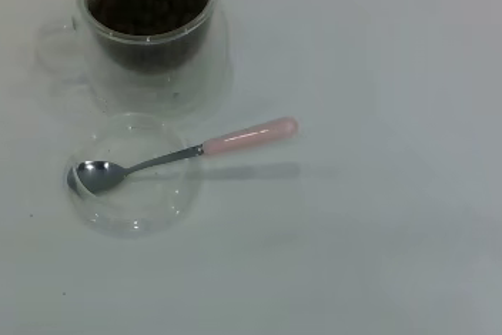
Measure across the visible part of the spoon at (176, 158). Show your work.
True size ~ 14.3 cm
Opposite edges: (79, 180), (295, 132)
Apparent size = sqrt((295 - 79)**2 + (180 - 132)**2) = 221 px
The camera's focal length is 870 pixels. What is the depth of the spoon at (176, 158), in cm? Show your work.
Distance from the camera = focal length * true size / apparent size = 870 * 14.3 / 221 = 56.3 cm
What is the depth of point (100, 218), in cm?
55.2
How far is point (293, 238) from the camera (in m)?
0.539
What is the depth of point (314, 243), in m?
0.538
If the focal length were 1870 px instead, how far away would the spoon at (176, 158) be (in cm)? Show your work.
Distance from the camera = focal length * true size / apparent size = 1870 * 14.3 / 221 = 121.0 cm
